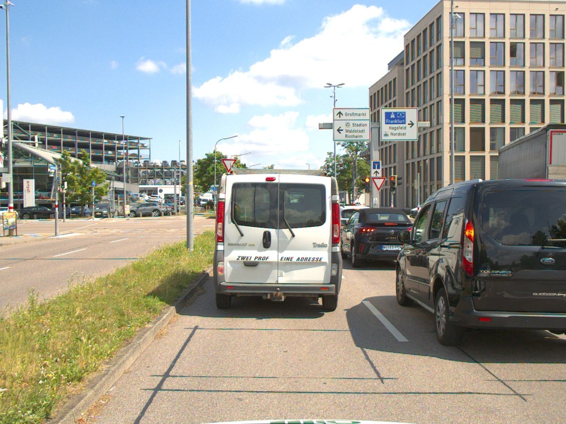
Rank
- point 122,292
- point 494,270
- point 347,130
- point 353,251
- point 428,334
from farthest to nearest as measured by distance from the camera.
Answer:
point 347,130
point 353,251
point 122,292
point 428,334
point 494,270

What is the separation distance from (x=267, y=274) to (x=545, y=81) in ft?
253

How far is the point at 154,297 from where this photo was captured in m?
8.00

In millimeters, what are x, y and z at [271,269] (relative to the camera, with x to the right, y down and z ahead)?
(-166, 772, 8062)

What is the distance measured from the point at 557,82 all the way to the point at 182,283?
8034cm

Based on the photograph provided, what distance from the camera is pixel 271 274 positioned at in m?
8.16

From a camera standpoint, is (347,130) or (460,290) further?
(347,130)

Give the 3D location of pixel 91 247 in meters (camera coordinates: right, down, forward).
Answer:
(-7.26, 1.30, 21.69)

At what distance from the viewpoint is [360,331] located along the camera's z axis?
283 inches

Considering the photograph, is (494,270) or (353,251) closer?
(494,270)

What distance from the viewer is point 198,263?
12894 mm

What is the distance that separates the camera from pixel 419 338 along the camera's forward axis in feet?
22.3

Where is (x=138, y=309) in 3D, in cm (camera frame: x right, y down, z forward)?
(-193, 124, 764)

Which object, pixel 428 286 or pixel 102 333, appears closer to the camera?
pixel 102 333

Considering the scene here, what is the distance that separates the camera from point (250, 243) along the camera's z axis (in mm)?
8039

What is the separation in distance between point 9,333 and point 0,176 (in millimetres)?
28807

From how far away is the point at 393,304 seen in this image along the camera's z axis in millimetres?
9228

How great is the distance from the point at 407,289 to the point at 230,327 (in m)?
3.07

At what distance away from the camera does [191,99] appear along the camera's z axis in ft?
52.8

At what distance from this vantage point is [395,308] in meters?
8.82

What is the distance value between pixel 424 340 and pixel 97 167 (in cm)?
5588

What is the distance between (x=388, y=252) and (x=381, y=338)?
7765mm

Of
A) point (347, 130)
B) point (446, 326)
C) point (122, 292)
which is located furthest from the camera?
point (347, 130)
